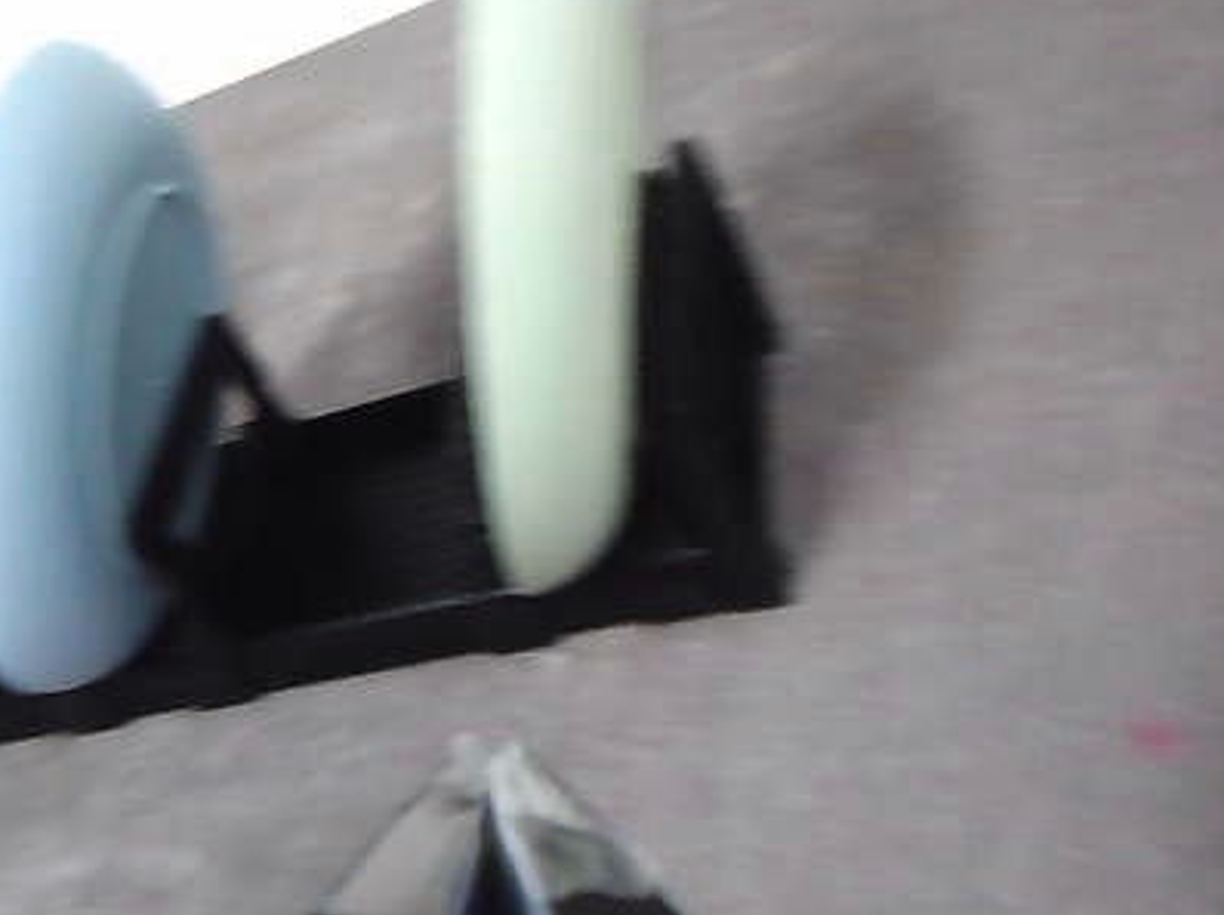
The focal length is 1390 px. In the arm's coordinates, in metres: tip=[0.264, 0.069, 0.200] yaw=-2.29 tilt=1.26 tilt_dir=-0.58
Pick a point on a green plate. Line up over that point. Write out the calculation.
Green plate: pixel (541, 201)
Spot straight below the gripper: below the image
Offset right in the image ≈ 0.000 m
Offset up in the image ≈ 0.167 m
Image right, in the arm's axes = (cos(yaw), sin(yaw)) = (cos(-2.29), sin(-2.29)) = (-0.659, -0.752)
Image up, in the arm's axes = (-sin(yaw), cos(yaw)) = (0.752, -0.659)
Move = offset right * image right + offset up * image up = 0.000 * (-0.659, -0.752) + 0.167 * (0.752, -0.659) = (0.126, -0.110) m
New position = tip + move = (0.264, 0.069) + (0.126, -0.110) = (0.390, -0.041) m
Distance to move = sqrt(0.126^2 + (-0.110)^2) = 0.167 m
Lined up before the move (within 0.02 m)? 0.167 >= 0.02, so no
